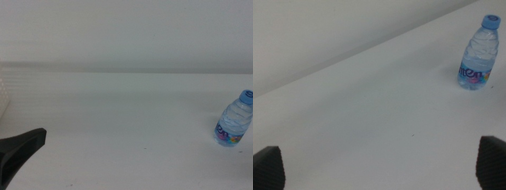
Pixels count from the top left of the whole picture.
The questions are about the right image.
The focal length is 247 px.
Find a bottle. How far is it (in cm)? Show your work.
Location: (477, 53)
Edge pixels: (468, 89), (494, 15)
Apparent size = sqrt((494 - 468)**2 + (89 - 15)**2) = 78 px
Physical size ~ 16.1 cm
Depth = focal length * physical size / apparent size = 247 * 16.1 / 78 = 51.0 cm
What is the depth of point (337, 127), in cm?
50.9
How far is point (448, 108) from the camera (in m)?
0.52
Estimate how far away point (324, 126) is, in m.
0.51
